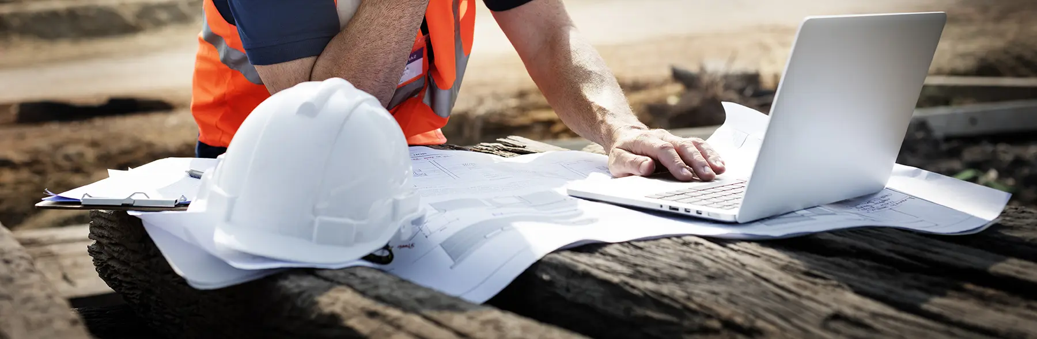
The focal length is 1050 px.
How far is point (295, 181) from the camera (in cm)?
107.4
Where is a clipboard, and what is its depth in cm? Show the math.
Location: (118, 203)
Endpoints: (36, 205), (189, 203)
Size in pixels = √((189 - 36)² + (205 - 203)²) = 153 px
True size ≈ 17.4 cm
Depth = focal length × true size / size in pixels = 1050 × 17.4 / 153 = 119.4 cm
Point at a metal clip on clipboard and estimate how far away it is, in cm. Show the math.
Location: (132, 201)
Endpoints: (80, 200), (186, 201)
Size in pixels = √((186 - 80)² + (201 - 200)²) = 106 px
True size ≈ 12.0 cm
Depth = focal length × true size / size in pixels = 1050 × 12.0 / 106 = 118.9 cm
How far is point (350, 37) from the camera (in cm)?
153.8
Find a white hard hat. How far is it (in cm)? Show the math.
Location: (313, 177)
Endpoints: (205, 208), (409, 152)
Size in pixels = √((409 - 205)² + (208 - 152)²) = 212 px
True size ≈ 21.9 cm
Depth = focal length × true size / size in pixels = 1050 × 21.9 / 212 = 108.5 cm
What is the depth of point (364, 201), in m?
1.096
